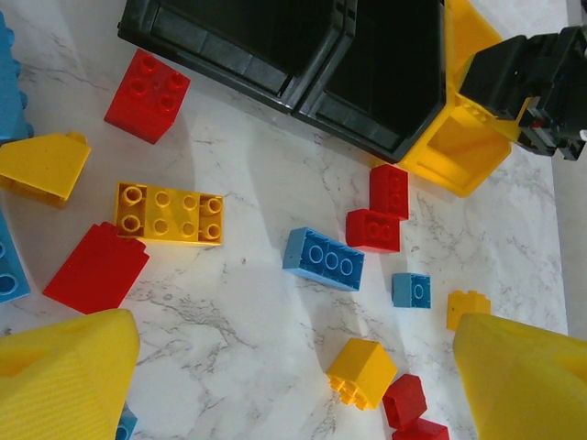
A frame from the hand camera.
Quick question: the yellow brick seen at <361, 373> or the red lego seen at <149, 95>, which is farther from the gripper's fingertips?
Answer: yellow brick
In the picture, would the red lego seen at <149, 95> be moved right or left to get to the blue brick seen at <316, 257>?
Answer: right
Answer down or up: on screen, which way is the blue brick seen at <316, 257> from the yellow brick seen at <361, 373>?
Answer: up
